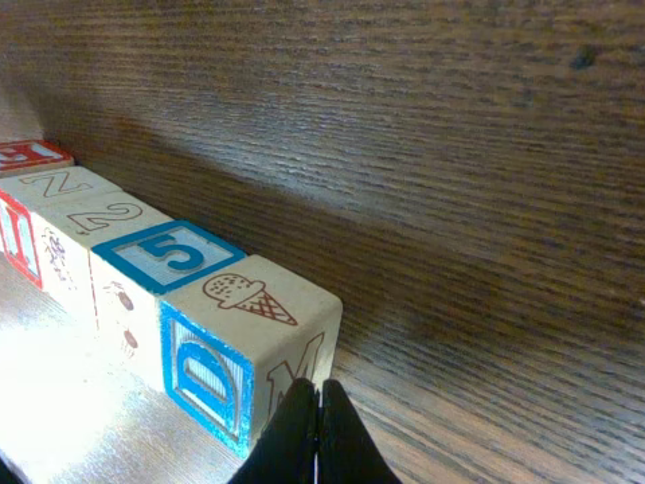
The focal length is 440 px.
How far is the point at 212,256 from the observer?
114mm

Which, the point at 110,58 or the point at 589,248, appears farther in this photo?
the point at 110,58

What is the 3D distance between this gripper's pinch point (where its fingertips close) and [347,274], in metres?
0.029

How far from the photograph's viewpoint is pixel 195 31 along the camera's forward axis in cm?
10.6

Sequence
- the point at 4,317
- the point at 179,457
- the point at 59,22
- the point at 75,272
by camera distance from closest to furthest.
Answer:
the point at 75,272 → the point at 59,22 → the point at 179,457 → the point at 4,317

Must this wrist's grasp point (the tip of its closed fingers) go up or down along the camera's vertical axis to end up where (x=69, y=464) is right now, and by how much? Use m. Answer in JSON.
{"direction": "down", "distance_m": 0.122}

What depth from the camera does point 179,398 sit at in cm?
10.2

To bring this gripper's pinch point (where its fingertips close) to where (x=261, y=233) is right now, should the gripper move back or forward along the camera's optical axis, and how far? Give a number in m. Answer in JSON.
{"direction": "forward", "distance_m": 0.019}

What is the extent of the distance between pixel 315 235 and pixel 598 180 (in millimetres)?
57

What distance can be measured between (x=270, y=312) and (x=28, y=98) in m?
0.150

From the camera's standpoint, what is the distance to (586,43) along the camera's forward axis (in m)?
0.062

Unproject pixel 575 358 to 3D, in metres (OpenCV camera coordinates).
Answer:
(0.044, 0.020, 0.076)

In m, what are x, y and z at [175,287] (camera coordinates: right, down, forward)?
(-0.034, 0.010, 0.100)

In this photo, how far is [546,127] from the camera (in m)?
0.068

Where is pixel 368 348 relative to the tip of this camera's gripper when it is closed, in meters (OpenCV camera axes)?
(0.013, -0.009, 0.008)

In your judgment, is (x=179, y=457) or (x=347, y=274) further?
(x=179, y=457)

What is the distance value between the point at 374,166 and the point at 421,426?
6.1 centimetres

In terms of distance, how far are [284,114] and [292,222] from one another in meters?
0.025

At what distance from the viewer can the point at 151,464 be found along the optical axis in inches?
8.22

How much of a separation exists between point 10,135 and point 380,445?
0.671ft

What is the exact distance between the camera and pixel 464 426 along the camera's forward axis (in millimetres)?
94

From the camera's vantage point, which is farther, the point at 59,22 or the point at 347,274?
the point at 59,22

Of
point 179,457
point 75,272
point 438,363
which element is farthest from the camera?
point 179,457

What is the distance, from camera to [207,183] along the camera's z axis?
0.395 feet

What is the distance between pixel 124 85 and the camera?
0.428 ft

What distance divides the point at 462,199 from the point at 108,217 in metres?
0.101

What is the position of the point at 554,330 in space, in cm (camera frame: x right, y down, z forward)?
(4.0, 1.5, 7.6)
